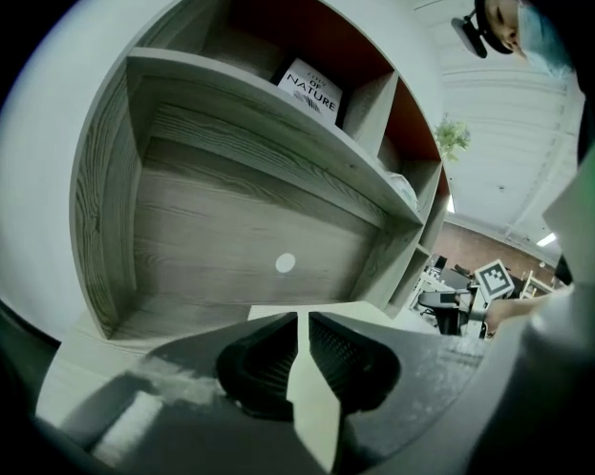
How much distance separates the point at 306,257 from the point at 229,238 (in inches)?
7.14

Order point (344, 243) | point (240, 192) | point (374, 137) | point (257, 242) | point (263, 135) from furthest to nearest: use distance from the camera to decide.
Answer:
1. point (344, 243)
2. point (257, 242)
3. point (240, 192)
4. point (263, 135)
5. point (374, 137)

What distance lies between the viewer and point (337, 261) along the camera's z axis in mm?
407

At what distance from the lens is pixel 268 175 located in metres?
0.24

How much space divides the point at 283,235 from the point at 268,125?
0.20 metres

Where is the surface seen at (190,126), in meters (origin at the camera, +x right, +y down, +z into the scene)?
(-0.162, -0.167, 0.156)

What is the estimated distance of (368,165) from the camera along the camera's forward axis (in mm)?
175

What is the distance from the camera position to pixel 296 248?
32.8 cm

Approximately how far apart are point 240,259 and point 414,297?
3.02 metres

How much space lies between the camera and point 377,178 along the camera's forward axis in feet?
0.66

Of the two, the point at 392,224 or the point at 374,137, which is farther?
the point at 392,224

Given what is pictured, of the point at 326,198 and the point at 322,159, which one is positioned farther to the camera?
the point at 326,198

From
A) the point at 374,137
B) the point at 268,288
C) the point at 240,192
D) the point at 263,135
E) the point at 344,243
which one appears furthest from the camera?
the point at 344,243

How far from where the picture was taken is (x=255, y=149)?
21.0cm

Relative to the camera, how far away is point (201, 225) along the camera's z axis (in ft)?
0.73

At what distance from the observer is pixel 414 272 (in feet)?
1.69

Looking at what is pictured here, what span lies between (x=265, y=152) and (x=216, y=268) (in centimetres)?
23.3

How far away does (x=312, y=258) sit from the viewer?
14.23 inches

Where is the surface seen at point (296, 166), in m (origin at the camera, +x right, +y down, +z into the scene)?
(-0.002, -0.131, 0.248)

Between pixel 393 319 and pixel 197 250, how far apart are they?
0.64m

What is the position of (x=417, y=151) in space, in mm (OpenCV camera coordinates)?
(365, -267, 319)

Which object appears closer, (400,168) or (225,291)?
(225,291)

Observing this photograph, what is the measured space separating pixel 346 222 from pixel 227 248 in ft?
0.95
